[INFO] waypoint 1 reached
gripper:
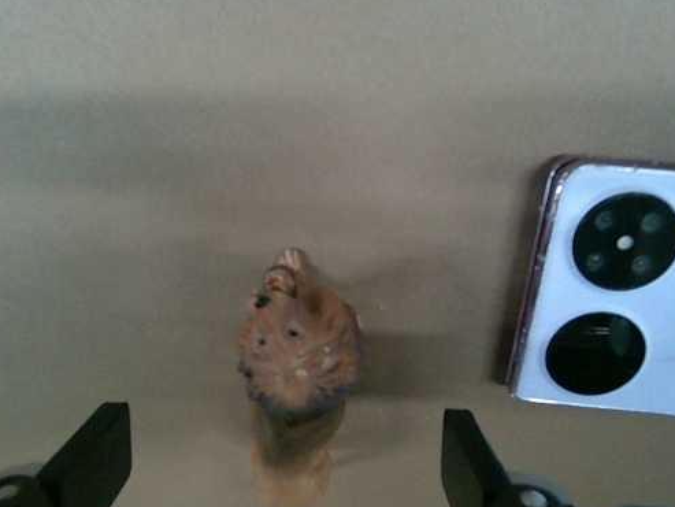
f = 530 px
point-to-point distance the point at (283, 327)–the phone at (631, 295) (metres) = 0.11
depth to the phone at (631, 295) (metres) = 0.17
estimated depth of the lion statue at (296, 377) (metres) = 0.14
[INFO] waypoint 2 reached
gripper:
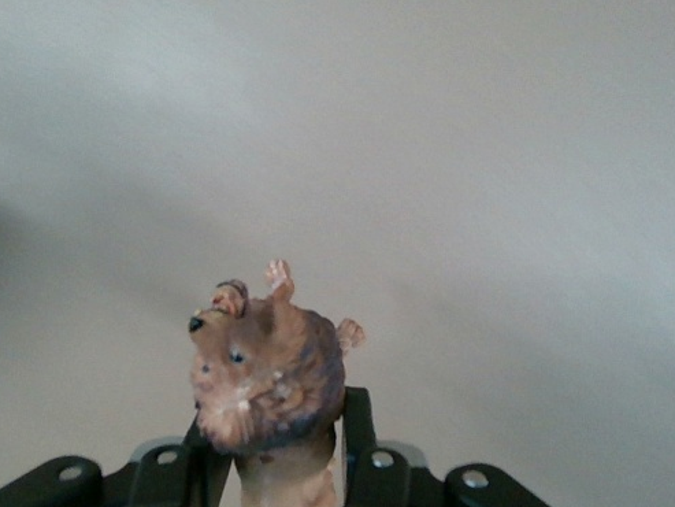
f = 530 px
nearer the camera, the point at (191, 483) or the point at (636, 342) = point at (191, 483)
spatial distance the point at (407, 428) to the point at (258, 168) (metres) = 0.20
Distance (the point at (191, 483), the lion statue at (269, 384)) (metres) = 0.03
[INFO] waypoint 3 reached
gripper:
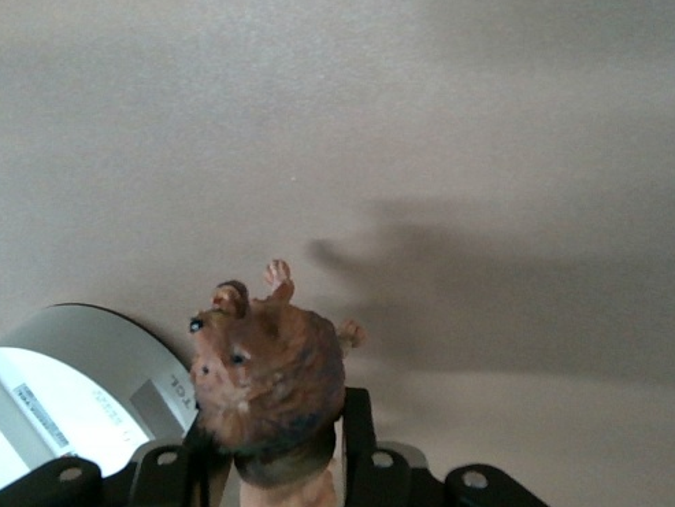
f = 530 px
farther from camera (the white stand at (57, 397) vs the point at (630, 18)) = white stand at (57, 397)
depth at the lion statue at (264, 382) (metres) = 0.11
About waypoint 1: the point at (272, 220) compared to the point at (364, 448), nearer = point at (272, 220)
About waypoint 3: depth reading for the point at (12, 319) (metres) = 0.25
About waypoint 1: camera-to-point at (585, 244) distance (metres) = 0.16
